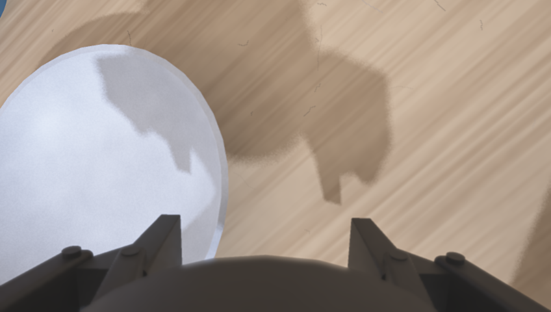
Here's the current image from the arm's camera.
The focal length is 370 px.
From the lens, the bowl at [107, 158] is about 7.6 inches away.
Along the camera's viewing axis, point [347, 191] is 6.5 inches out.
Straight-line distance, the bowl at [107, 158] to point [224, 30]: 3.5 inches.
